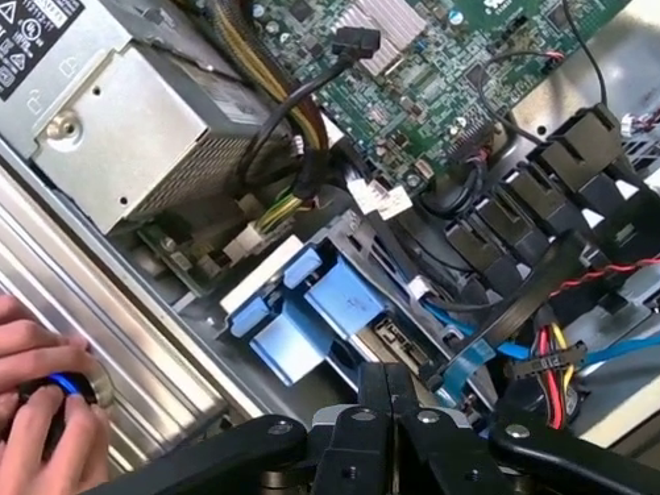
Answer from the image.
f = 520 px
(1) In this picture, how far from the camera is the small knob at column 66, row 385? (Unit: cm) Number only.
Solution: 39.1
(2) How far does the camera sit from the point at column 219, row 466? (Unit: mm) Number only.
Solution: 91
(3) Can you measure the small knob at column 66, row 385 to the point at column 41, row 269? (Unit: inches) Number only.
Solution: 3.6
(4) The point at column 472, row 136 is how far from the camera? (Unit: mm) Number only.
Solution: 323
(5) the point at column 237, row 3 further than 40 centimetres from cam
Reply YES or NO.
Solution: NO
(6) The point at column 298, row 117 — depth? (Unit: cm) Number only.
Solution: 26.3
